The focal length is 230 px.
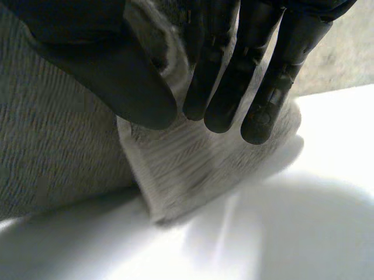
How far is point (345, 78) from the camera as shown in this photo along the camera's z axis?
501 mm

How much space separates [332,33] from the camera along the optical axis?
487mm

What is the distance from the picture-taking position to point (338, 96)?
434 mm

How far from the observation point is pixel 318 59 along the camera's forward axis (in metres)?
0.510

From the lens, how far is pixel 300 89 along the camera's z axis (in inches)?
21.35

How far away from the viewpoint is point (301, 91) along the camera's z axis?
54.3 cm

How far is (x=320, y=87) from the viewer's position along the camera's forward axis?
20.68 inches

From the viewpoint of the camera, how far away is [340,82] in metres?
0.506
